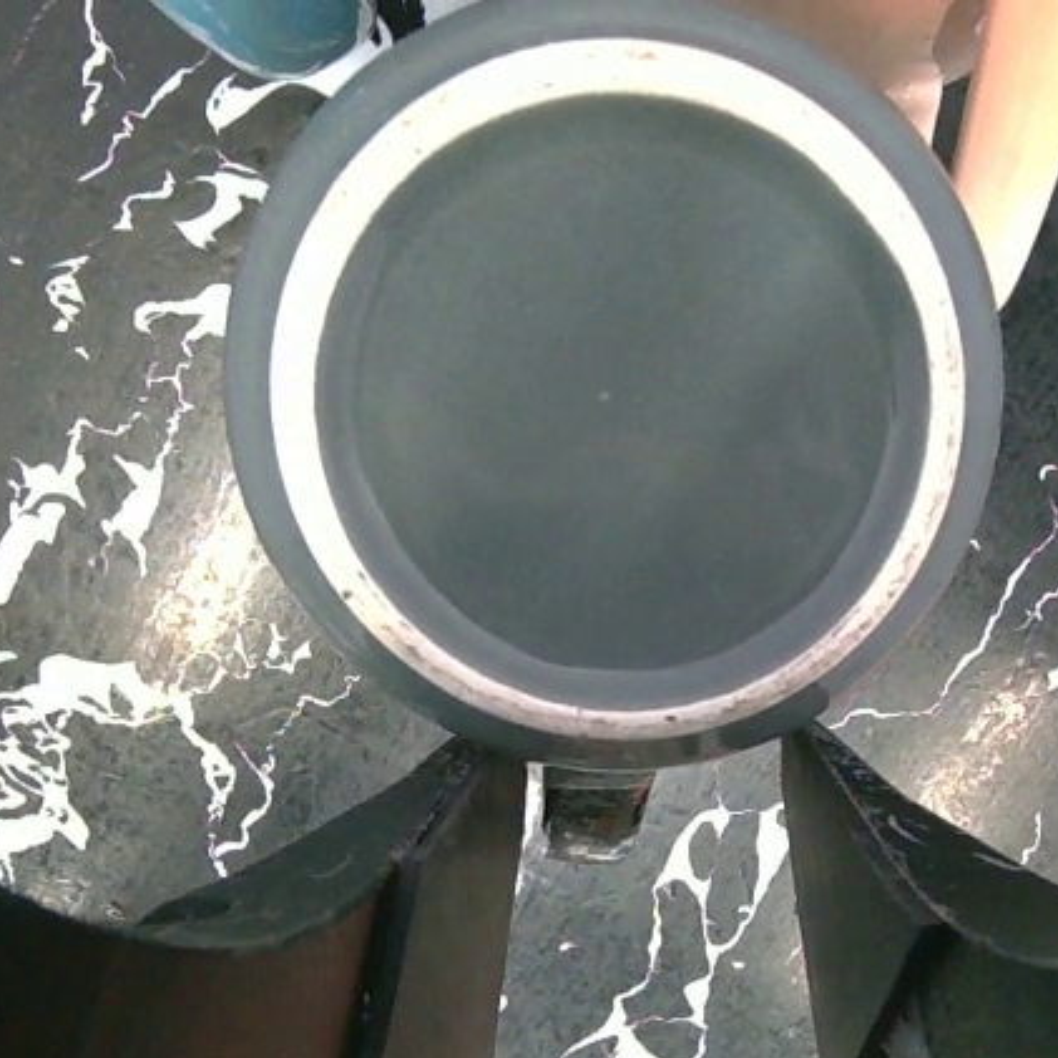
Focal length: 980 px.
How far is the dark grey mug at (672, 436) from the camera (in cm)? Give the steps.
Real size ≈ 7.8 cm
Edges: (334, 98), (886, 650)
Size in pixels = √((886 − 334)² + (650 − 98)²) = 781 px
Depth = focal length × real size ÷ size in pixels = 980 × 7.8 ÷ 781 = 9.8 cm
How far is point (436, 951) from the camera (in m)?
0.09
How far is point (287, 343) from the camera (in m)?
0.10
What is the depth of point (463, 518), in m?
0.10
